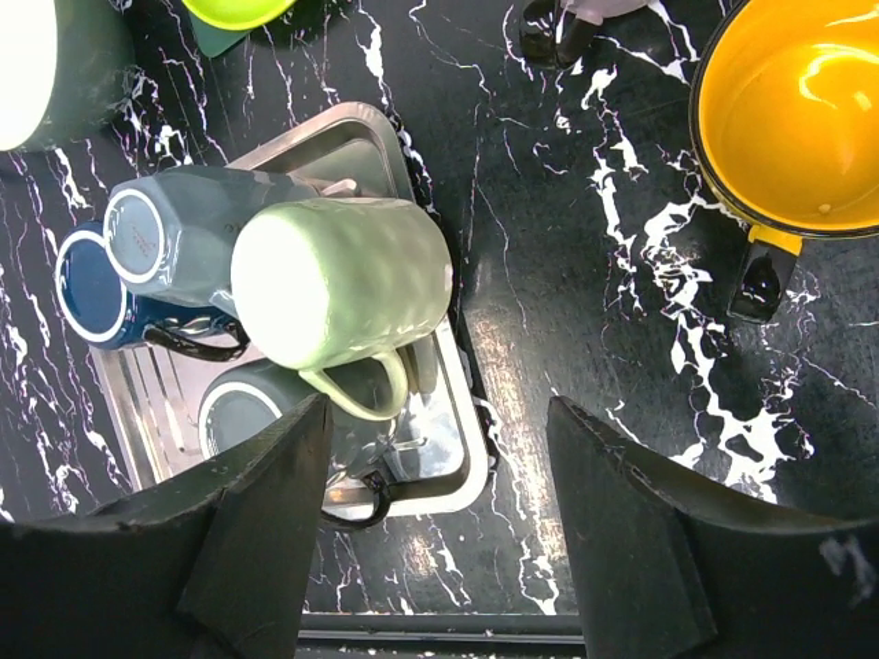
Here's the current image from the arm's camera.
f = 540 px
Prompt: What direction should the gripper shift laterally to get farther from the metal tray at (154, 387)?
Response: Right.

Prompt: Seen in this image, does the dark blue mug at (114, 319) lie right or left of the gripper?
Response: Left.

